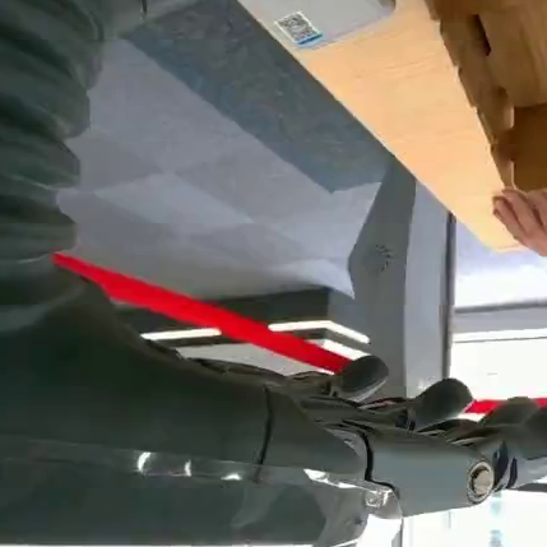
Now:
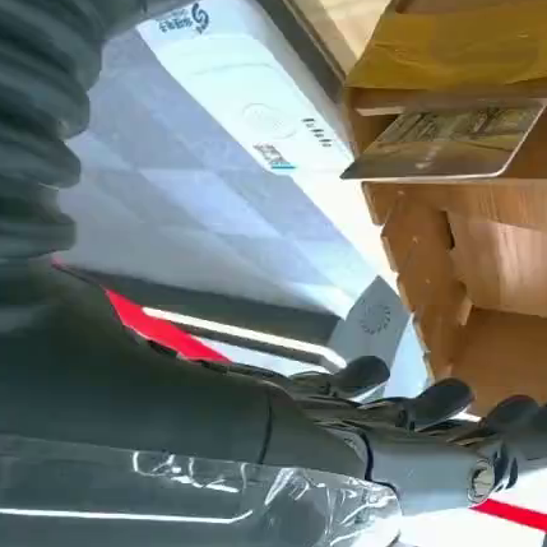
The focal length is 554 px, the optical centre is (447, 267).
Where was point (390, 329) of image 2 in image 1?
[393, 265]
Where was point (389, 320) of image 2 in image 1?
[390, 257]
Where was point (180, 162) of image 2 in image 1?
[135, 172]
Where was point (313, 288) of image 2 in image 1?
[299, 266]
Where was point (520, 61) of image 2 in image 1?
out of view
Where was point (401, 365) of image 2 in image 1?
[414, 295]
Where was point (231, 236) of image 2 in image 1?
[206, 235]
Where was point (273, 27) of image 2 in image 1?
out of view
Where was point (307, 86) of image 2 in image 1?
out of view
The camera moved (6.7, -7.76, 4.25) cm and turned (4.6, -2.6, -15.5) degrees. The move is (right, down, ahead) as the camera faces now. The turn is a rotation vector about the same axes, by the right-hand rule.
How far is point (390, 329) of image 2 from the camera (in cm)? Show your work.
Same point in image 1: (393, 265)
Lens distortion: small
Corrected for the turn = (393, 265) rotated by (-4.6, 2.6, 15.5) degrees = (414, 298)
Shift in y = 298 - 329 = -31 px
Pixels from centre = 298 - 267 = 31 px
Depth = (focal length · move down - pixels from centre · move ahead) / shift = (554 · (-7.76) - 31 · 4.25) / (-31) = (-4299.04 - 131.75) / (-31) = -4430.79 / (-31) = 142.9 cm
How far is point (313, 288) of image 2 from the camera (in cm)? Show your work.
Same point in image 1: (299, 266)
Lens distortion: small
Corrected for the turn = (299, 266) rotated by (-4.6, 2.6, 15.5) degrees = (325, 274)
Shift in y = 274 - 288 = -14 px
Pixels from centre = 274 - 267 = 7 px
Depth = (focal length · move down - pixels from centre · move ahead) / shift = (554 · (-7.76) - 7 · 4.25) / (-14) = (-4299.04 - 29.75) / (-14) = -4328.79 / (-14) = 309.2 cm
